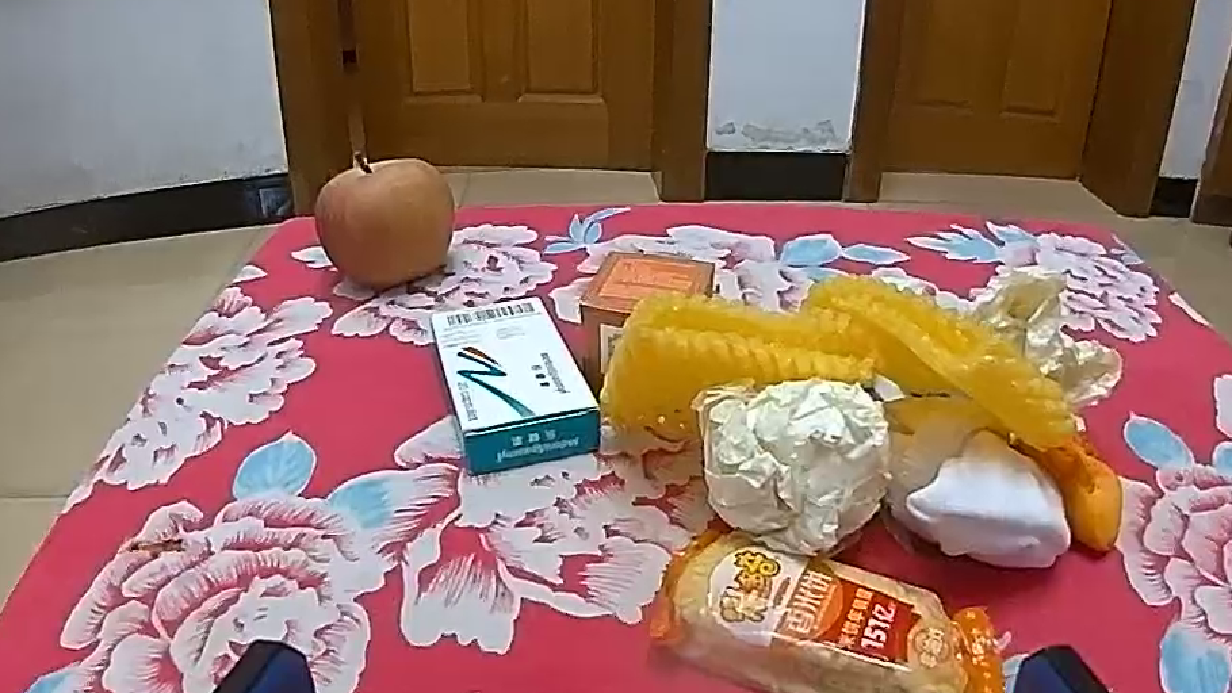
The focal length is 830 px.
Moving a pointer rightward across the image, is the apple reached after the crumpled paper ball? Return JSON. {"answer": "no"}
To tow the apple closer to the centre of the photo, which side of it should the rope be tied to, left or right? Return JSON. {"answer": "right"}
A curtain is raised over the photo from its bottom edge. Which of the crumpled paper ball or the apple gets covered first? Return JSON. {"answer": "the crumpled paper ball"}
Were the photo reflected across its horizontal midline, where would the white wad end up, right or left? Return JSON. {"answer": "right"}
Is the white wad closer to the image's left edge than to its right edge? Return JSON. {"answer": "no"}
